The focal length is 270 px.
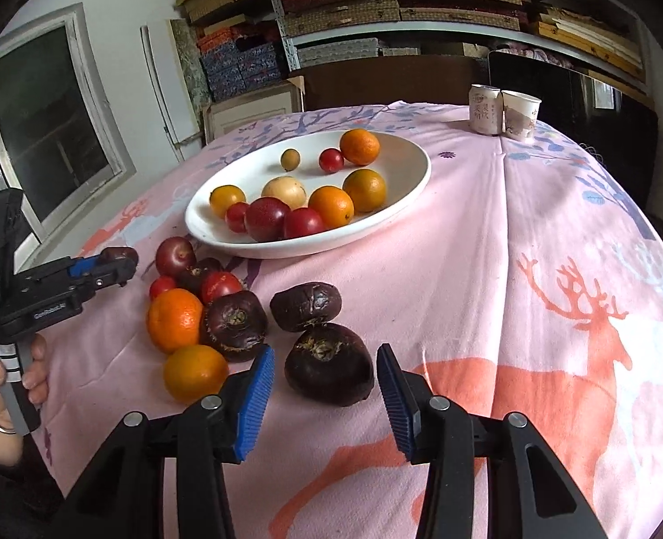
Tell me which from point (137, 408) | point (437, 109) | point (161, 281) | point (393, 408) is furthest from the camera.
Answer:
point (437, 109)

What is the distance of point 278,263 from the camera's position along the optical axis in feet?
0.717

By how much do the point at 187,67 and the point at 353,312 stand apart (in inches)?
71.38

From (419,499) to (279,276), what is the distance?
0.174m

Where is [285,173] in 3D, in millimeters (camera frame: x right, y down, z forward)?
(-58, -125, 338)

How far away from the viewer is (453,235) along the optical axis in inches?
8.10

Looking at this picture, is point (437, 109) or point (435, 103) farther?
point (435, 103)

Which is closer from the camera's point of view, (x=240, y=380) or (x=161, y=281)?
(x=240, y=380)

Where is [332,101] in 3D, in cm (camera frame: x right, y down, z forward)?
(0.6, -81.1, 114.7)

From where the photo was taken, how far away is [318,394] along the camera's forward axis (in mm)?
122

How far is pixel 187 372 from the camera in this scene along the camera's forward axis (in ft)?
0.403

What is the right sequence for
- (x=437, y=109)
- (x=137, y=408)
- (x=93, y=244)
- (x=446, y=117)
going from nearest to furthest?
(x=137, y=408), (x=93, y=244), (x=446, y=117), (x=437, y=109)

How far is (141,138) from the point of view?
107.2cm

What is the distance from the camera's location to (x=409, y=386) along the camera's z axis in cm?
8.6

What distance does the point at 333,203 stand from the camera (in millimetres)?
204

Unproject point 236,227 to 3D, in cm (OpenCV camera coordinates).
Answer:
(-8.7, -3.9, 23.8)

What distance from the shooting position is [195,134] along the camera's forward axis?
1378mm

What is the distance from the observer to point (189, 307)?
15.6cm

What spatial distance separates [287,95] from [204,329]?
134.3cm

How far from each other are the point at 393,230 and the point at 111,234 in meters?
0.446

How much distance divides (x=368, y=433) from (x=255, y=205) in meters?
0.182

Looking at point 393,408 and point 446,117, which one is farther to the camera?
point 446,117

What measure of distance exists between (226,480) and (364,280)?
0.498ft
